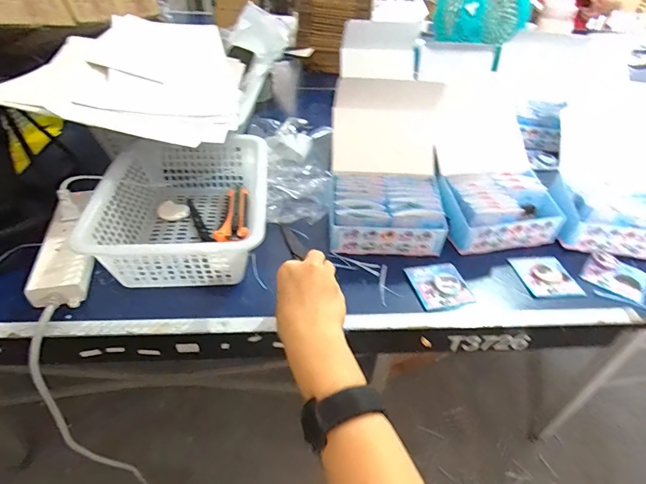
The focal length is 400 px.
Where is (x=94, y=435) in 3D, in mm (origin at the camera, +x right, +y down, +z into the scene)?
(-596, 506, 1030)

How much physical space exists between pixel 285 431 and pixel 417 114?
91.7 centimetres

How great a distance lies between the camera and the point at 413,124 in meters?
0.58

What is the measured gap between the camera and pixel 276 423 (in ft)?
3.64

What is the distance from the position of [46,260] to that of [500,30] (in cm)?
109.2

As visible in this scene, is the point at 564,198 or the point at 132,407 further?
the point at 132,407

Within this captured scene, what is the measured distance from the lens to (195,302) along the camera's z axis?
0.46 meters

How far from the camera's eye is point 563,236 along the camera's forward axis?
54.9 centimetres

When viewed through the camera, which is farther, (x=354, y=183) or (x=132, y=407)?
(x=132, y=407)

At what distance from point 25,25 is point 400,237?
748mm

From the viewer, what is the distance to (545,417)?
1.10m

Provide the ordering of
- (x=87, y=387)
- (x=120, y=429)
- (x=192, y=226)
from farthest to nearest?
(x=120, y=429)
(x=87, y=387)
(x=192, y=226)

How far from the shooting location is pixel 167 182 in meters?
0.61

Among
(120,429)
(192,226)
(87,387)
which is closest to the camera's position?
(192,226)

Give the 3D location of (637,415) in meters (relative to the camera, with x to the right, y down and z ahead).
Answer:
(0.902, 0.498, 1.135)

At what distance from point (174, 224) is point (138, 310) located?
149 mm

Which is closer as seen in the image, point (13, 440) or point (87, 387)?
point (87, 387)

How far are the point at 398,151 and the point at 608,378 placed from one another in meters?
0.70

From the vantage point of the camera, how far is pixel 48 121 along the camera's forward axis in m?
0.75

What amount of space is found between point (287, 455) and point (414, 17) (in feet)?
4.93

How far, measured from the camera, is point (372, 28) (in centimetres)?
72.6

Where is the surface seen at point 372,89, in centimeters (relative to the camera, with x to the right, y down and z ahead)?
(6.7, -20.7, 53.6)

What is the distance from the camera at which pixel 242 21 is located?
0.72 m
